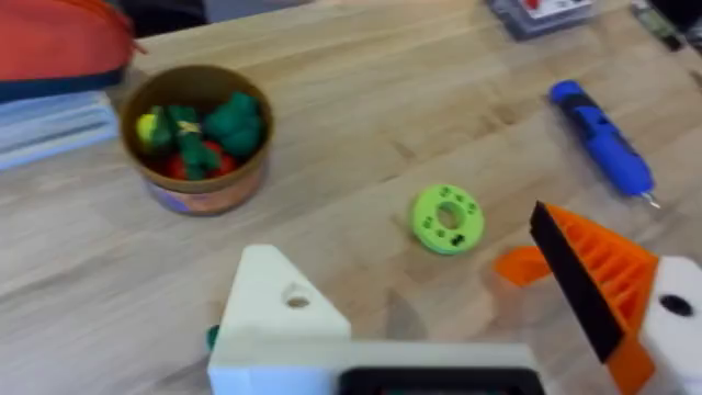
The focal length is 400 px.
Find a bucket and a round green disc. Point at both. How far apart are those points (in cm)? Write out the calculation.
Bucket: pixel (199, 87), depth ~ 42.0 cm
Round green disc: pixel (446, 240), depth ~ 46.5 cm
Gap across the image ~ 31.8 cm
Depth gap = 46.5 - 42.0 = 4.5 cm
Straight-line distance = sqrt(gap across the image**2 + depth gap**2) = sqrt(31.8**2 + 4.5**2) = 32.1 cm
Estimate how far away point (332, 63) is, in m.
0.574
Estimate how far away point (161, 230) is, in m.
0.420
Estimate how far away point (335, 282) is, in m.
0.435
